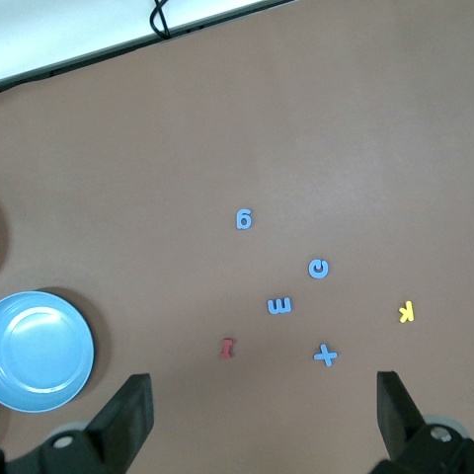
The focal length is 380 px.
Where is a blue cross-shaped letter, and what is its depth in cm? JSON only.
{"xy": [326, 355], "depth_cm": 62.0}
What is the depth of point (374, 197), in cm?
61.5
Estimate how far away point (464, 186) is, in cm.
61.1
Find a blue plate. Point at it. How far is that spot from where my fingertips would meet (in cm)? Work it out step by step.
Where the fingertips would meet: at (265, 377), depth ~ 16.4 cm
Blue plate: at (33, 351), depth ~ 62.1 cm
Forward = object depth - fingertip depth = 62.1 - 16.4 = 45.7 cm
Right of the fingertips ~ -41.2 cm
Down from the fingertips ~ 12.5 cm
Straight-line distance = sqrt(forward**2 + right**2 + down**2) = sqrt(45.7**2 + (-41.2)**2 + 12.5**2) = 62.8 cm
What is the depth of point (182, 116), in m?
0.619
